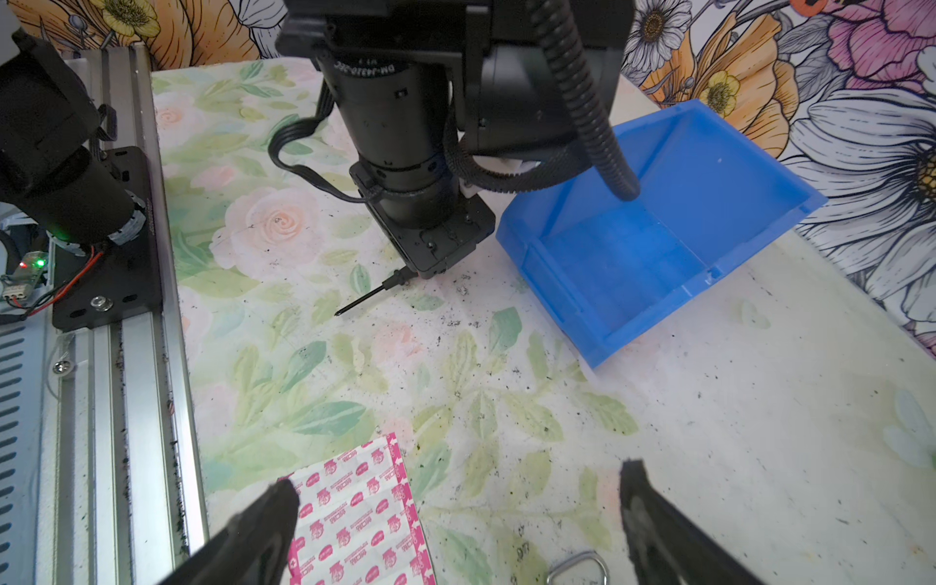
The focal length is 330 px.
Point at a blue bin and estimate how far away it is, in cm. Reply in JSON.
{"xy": [612, 261], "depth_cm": 36.9}
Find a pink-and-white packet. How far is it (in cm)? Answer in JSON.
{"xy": [359, 541], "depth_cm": 22.5}
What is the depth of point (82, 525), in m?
0.212
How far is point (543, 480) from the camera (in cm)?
25.7
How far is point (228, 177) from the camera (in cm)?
35.8
